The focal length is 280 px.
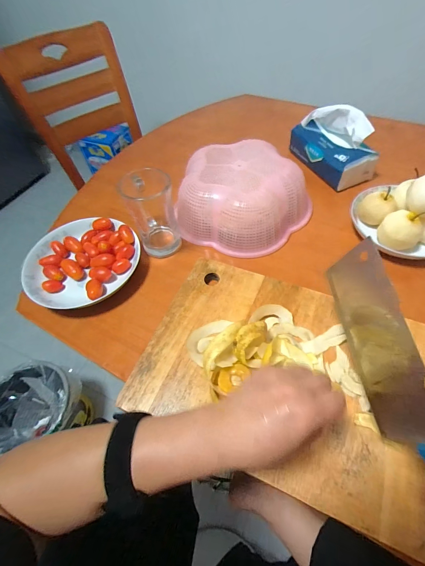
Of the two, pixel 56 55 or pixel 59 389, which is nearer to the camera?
pixel 59 389

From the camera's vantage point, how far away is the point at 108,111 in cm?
115.0

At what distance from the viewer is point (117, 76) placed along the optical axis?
1047mm

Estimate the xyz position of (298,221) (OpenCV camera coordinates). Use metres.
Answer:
(0.159, -0.114, 0.509)

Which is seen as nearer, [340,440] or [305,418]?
[305,418]

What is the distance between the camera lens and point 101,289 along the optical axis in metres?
0.43

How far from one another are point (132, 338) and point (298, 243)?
0.32m

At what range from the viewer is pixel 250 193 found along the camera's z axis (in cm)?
43.8

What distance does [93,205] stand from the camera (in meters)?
0.55

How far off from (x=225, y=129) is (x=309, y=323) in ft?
1.90

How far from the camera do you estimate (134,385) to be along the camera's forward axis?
346 mm

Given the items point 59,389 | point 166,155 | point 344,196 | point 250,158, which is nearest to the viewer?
point 250,158

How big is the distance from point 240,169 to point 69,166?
35.19 inches

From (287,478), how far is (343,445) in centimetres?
7.1

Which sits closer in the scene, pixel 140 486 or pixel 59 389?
pixel 140 486

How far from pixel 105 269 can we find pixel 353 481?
427 millimetres

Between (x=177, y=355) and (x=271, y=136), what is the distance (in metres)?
0.61

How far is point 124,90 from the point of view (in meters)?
1.08

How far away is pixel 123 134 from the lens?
163.1 cm

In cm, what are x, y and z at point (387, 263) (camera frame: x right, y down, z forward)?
(28.3, -3.2, 44.6)

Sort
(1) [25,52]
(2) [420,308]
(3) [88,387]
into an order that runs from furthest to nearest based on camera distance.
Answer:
(3) [88,387] > (1) [25,52] > (2) [420,308]

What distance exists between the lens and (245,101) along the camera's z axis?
80.1cm

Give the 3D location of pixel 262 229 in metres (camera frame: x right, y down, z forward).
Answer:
(0.082, -0.089, 0.456)
